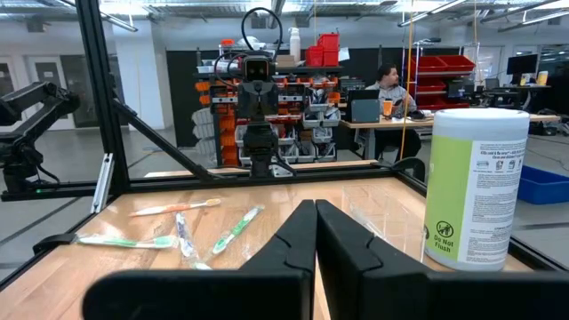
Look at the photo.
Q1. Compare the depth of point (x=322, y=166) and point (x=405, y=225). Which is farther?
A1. point (x=322, y=166)

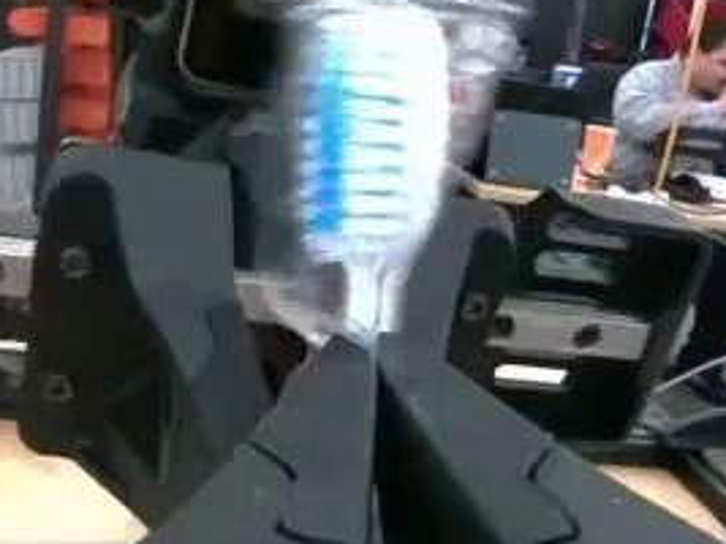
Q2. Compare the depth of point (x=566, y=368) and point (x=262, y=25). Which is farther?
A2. point (x=566, y=368)

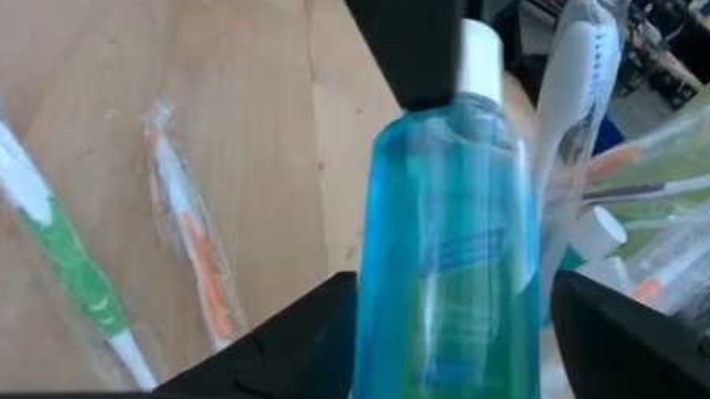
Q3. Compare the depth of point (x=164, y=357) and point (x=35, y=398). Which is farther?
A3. point (x=164, y=357)

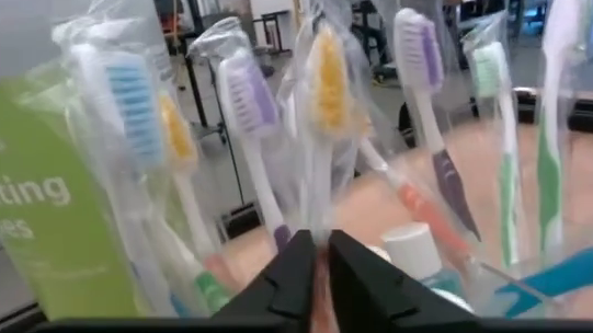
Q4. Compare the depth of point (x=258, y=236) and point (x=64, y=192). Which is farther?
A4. point (x=258, y=236)

